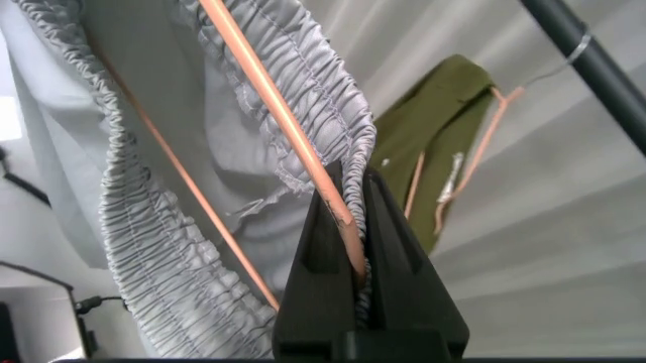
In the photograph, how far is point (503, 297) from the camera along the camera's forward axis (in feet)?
3.445

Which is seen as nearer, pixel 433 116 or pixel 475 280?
pixel 433 116

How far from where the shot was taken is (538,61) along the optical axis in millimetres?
838

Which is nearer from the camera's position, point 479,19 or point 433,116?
point 433,116

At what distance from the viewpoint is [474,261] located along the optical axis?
1087 mm

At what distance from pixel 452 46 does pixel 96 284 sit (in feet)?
4.345

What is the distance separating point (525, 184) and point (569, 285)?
0.985 feet

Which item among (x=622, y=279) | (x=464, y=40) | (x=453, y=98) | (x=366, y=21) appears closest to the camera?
(x=453, y=98)

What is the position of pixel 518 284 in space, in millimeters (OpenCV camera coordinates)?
(604, 319, 993)

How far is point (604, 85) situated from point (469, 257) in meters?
0.918

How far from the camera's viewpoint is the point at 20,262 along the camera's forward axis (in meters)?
0.918

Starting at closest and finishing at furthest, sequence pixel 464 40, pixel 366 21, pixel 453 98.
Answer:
pixel 453 98, pixel 464 40, pixel 366 21

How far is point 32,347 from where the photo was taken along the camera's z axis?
688 mm

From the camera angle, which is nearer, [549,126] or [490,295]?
[549,126]

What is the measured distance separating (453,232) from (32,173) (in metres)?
1.392

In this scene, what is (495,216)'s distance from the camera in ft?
3.290

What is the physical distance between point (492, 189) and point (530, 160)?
0.143 meters

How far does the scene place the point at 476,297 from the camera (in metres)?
1.118

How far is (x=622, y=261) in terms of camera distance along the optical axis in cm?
77.3

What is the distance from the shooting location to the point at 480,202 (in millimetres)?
1037

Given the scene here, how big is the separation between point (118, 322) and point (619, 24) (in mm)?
1515

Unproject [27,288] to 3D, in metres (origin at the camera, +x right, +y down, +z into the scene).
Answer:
(-0.655, 0.241, 0.719)

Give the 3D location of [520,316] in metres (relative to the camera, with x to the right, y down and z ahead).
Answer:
(0.635, 0.432, 1.032)
